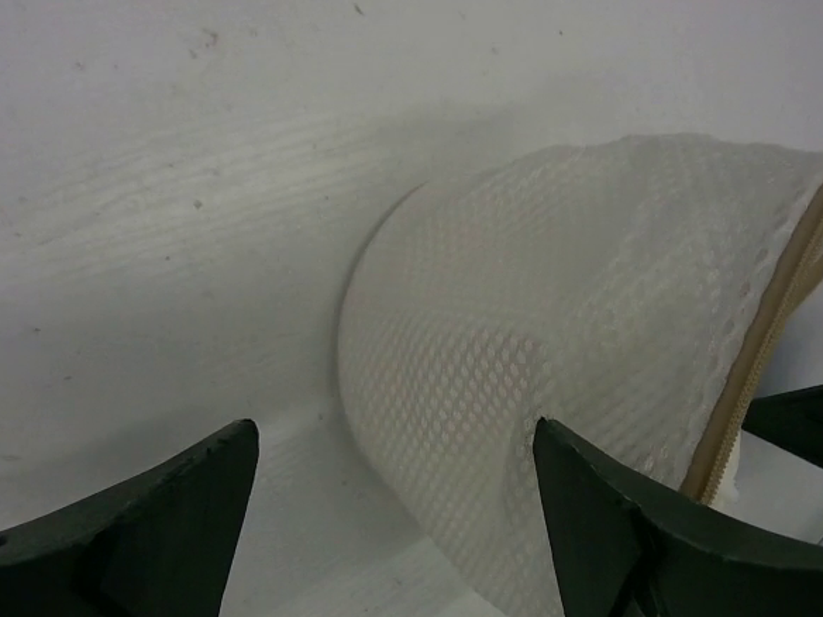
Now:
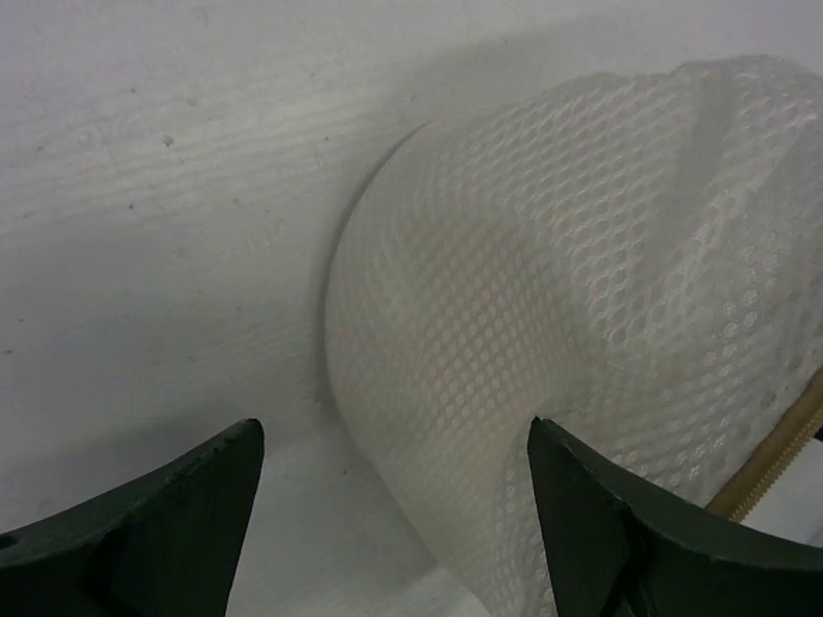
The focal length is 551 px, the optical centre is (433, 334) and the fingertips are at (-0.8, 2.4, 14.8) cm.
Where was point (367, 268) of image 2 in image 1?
[373, 308]
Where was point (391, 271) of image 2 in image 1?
[395, 310]
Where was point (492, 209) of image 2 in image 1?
[475, 261]
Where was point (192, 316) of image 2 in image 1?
[216, 347]
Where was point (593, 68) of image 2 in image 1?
[554, 137]
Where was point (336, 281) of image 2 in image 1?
[346, 318]
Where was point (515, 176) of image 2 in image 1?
[493, 236]
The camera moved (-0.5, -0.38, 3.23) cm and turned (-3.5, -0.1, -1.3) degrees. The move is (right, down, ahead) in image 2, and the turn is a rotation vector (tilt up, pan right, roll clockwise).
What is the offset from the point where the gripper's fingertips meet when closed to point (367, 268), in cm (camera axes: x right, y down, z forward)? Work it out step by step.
Match in image 1: (373, 308)
Lens distortion: small
Corrected for the turn = (373, 308) rotated by (3.5, 0.1, 1.3) degrees = (375, 273)
Parallax in x = 375 - 367 = 8 px, too small to triangulate
Depth by eye: about 17.8 cm
Right of the camera = (x - centre x) * depth / focal length = (367 - 433) * 17.8 / 551 = -2.1 cm
Down from the camera = (y - centre y) * depth / focal length = (268 - 334) * 17.8 / 551 = -2.1 cm
Offset = (right, down, depth) - fingertips = (-2.1, -2.1, 17.8) - (-0.8, 2.4, 14.8) = (-1.3, -4.5, 3.0) cm
Between the fingers? no
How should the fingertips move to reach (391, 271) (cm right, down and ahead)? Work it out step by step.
Match in image 1: (395, 310)
Lens distortion: small
Corrected for the turn = (395, 310) rotated by (3.5, 0.1, 1.3) degrees = (397, 275)
Parallax in x = 397 - 391 = 6 px, too small to triangulate
Depth by eye: about 17.5 cm
Right of the camera = (x - centre x) * depth / focal length = (391 - 433) * 17.5 / 551 = -1.3 cm
Down from the camera = (y - centre y) * depth / focal length = (271 - 334) * 17.5 / 551 = -2.0 cm
Offset = (right, down, depth) - fingertips = (-1.3, -2.0, 17.5) - (-0.8, 2.4, 14.8) = (-0.5, -4.4, 2.7) cm
Between the fingers? no
